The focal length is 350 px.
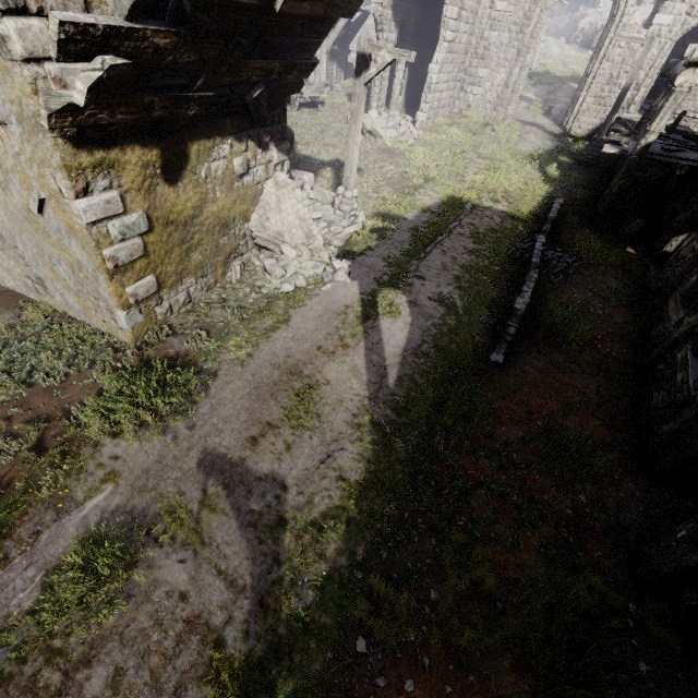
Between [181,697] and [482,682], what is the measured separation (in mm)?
3483

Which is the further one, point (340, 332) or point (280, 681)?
point (340, 332)

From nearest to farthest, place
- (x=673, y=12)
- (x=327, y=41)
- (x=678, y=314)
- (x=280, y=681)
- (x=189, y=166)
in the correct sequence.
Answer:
1. (x=280, y=681)
2. (x=189, y=166)
3. (x=678, y=314)
4. (x=673, y=12)
5. (x=327, y=41)

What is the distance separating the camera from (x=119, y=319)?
6.95 metres

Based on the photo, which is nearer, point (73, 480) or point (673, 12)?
point (73, 480)

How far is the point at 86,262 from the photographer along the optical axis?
20.5ft

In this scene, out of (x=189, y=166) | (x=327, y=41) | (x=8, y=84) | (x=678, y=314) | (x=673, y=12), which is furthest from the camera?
(x=327, y=41)

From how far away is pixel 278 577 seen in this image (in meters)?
4.67

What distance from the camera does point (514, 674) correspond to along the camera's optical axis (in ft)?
14.1

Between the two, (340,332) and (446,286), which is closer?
(340,332)

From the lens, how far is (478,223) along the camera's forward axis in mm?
12398

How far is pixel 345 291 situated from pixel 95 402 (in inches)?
230

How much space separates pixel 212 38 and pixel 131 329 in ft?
17.3

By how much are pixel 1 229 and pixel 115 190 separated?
10.4 feet

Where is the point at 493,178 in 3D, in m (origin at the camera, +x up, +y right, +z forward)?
(6.97, 5.90, 14.26)

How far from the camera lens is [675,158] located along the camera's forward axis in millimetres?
11398

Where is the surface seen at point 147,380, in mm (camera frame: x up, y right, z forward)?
(-609, -3941, 6836)

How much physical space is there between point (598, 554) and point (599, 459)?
178cm

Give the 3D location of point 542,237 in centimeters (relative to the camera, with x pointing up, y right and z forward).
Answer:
(347, 601, 1084)

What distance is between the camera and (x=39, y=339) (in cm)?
739

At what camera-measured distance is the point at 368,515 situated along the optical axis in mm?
5402

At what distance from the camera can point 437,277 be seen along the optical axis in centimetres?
989

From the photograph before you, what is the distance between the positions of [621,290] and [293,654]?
38.9ft
